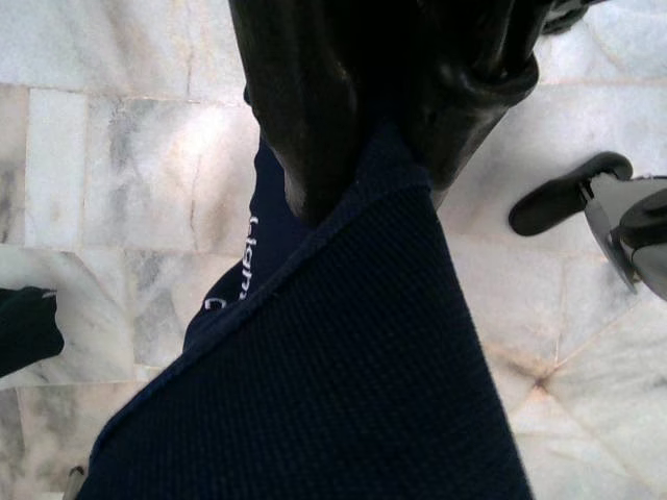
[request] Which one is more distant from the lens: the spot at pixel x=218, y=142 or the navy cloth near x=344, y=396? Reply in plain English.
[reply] Of the pair the spot at pixel x=218, y=142 and the navy cloth near x=344, y=396, the one farther out is the spot at pixel x=218, y=142.
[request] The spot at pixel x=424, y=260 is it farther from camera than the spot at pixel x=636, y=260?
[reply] no
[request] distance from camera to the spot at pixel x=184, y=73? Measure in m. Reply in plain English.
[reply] In this image, the depth of the spot at pixel x=184, y=73 is roughly 0.675 metres.
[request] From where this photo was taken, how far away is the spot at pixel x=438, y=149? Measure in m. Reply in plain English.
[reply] In camera coordinates, the spot at pixel x=438, y=149 has a depth of 0.066 metres.
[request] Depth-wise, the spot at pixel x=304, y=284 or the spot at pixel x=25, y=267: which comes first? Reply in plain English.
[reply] Of the spot at pixel x=304, y=284 and the spot at pixel x=25, y=267, the camera is closer to the spot at pixel x=304, y=284.
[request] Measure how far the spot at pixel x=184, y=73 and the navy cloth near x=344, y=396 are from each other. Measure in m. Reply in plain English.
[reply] The distance of the spot at pixel x=184, y=73 from the navy cloth near x=344, y=396 is about 0.740 metres.
